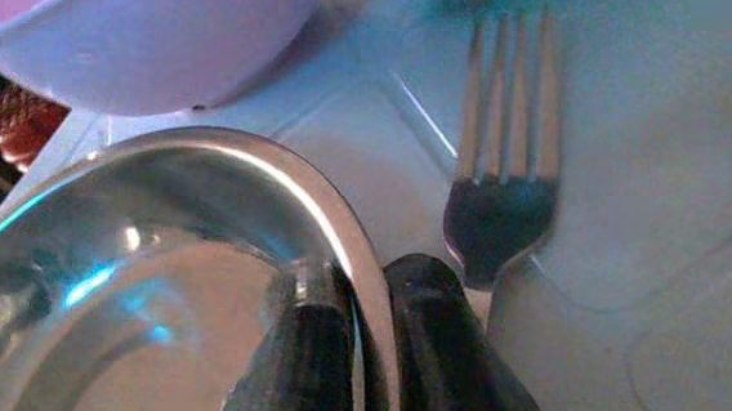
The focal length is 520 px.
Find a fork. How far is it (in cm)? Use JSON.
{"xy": [501, 205], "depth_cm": 11.0}
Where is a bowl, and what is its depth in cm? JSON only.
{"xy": [111, 31], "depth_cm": 13.6}
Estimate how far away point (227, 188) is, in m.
0.136
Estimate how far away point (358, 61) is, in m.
0.167
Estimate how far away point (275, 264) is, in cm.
13.6
